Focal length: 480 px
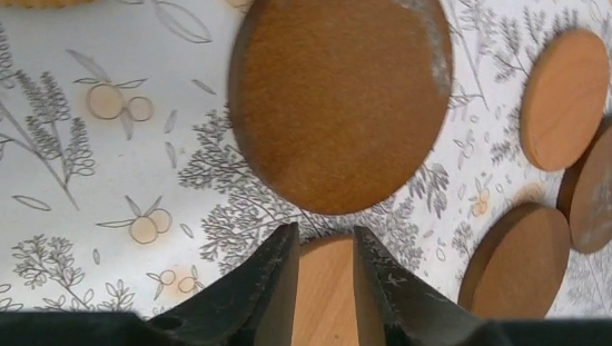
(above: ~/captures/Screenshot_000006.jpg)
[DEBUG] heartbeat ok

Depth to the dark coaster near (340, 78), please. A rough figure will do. 7 in
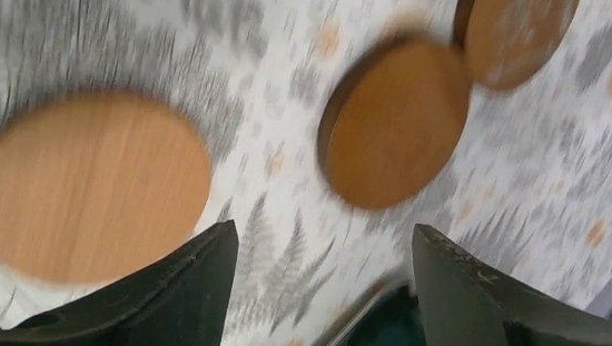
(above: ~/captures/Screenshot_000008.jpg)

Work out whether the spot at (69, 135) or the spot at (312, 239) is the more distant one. The spot at (312, 239)
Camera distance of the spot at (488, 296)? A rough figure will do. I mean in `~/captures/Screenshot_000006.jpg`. 12 in
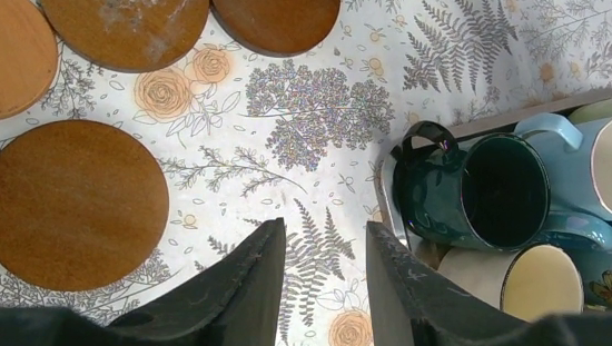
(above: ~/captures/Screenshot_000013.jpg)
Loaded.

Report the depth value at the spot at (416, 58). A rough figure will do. 17 in
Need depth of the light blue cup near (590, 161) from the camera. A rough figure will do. 14 in
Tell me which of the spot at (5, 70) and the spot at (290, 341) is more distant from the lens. The spot at (290, 341)
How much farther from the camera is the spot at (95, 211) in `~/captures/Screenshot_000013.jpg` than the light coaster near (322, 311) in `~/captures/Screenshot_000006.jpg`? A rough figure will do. 3 in
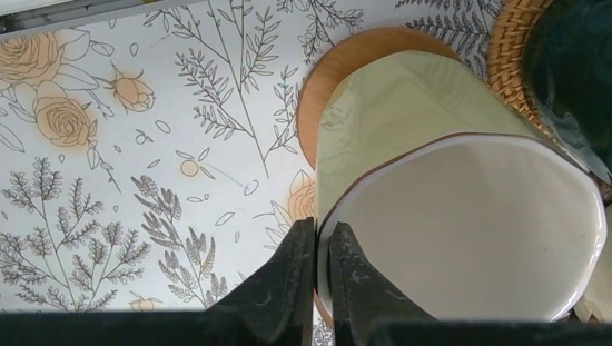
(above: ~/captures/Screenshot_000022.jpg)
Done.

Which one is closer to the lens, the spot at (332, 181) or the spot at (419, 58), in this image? The spot at (332, 181)
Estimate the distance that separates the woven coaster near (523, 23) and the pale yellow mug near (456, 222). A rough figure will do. 4 in
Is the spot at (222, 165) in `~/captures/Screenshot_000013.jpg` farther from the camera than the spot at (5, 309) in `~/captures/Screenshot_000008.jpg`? Yes
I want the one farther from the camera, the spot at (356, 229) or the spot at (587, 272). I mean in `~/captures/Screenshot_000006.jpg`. The spot at (587, 272)
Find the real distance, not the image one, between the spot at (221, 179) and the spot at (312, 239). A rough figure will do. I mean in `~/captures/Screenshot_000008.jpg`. 3 in
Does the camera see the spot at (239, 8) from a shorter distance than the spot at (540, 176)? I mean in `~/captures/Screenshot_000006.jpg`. Yes
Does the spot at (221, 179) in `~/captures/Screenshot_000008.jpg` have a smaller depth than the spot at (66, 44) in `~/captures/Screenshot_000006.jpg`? No
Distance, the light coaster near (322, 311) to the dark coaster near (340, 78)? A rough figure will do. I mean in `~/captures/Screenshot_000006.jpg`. 4 in
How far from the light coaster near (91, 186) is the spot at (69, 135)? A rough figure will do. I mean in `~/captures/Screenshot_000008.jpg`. 1 in
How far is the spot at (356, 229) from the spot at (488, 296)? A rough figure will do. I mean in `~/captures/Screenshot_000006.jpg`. 7 in
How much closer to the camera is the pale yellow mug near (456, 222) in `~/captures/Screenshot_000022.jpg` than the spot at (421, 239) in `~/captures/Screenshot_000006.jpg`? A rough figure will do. 3 in
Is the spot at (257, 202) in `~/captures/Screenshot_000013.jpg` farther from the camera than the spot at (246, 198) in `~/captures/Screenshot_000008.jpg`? Yes
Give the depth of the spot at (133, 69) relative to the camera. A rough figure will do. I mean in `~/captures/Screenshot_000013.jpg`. 13 in
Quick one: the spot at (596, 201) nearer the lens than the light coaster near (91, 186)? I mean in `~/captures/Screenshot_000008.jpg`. No
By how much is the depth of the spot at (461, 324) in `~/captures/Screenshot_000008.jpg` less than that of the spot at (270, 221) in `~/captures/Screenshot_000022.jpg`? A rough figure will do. 7 in
